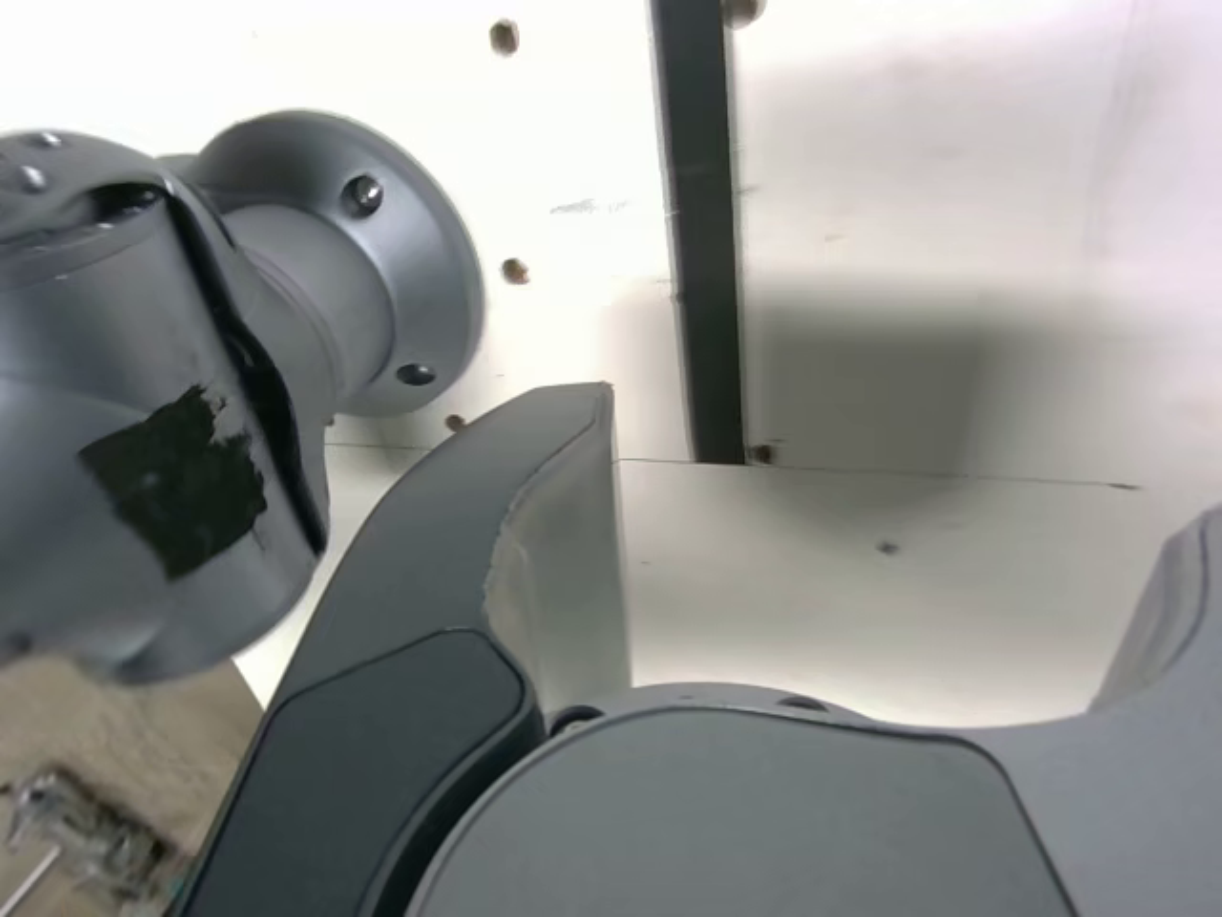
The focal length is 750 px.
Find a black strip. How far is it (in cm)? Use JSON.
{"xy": [690, 33], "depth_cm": 18.9}
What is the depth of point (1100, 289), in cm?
20.0
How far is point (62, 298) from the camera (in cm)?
13.7
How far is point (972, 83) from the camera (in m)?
0.180
